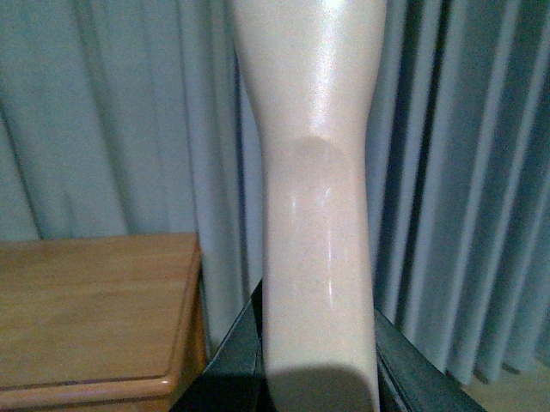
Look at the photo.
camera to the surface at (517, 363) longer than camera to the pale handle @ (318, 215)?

Yes

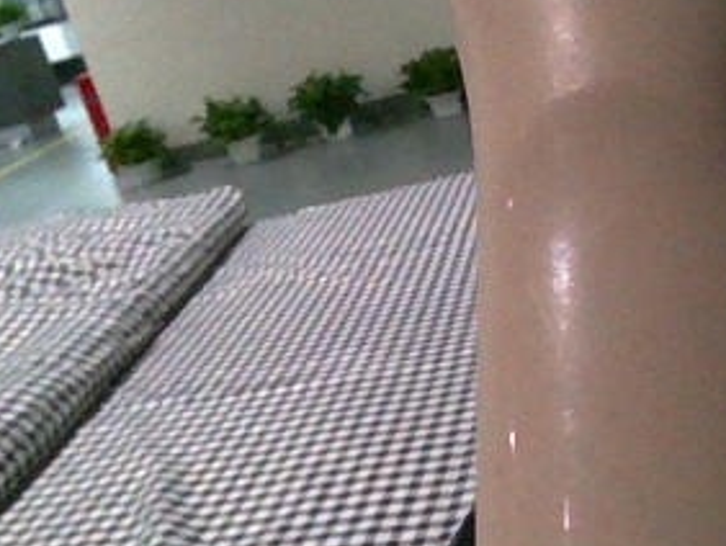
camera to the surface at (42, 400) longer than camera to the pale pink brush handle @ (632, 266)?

Yes

